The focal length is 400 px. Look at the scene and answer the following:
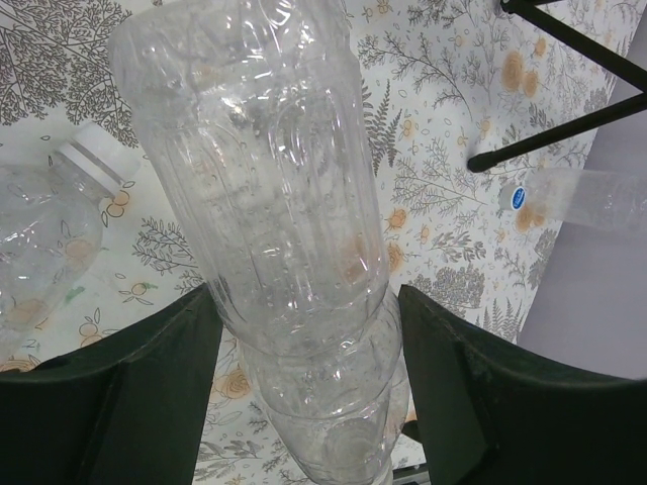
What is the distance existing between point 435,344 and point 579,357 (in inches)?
23.44

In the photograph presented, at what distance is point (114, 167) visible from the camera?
18.2cm

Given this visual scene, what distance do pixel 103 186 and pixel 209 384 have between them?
107 millimetres

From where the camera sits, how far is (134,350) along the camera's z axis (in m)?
0.085

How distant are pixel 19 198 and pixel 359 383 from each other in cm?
19.2

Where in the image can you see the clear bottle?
[274, 202]

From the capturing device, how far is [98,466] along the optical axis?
71 millimetres

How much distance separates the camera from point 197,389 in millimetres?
121

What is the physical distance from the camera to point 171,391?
0.327ft

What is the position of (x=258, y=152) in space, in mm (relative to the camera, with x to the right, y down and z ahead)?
(-18, -29, 122)

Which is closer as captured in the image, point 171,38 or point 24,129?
point 171,38

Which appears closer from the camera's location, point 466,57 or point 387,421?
point 387,421

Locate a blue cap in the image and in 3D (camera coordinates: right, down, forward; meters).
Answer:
(515, 195), at (0.227, -0.058, 0.448)

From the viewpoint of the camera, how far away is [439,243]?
0.412 metres

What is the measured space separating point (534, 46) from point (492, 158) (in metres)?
0.148

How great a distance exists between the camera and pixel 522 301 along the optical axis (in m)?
0.557

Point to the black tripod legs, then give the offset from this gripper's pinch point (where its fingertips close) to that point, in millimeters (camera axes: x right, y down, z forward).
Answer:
[568, 130], offset (213, -114, 178)

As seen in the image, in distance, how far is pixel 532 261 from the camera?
54.5cm

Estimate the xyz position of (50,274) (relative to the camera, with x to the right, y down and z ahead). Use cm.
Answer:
(-14.7, 1.6, 21.7)

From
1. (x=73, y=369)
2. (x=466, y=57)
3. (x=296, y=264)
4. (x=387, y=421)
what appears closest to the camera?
(x=73, y=369)
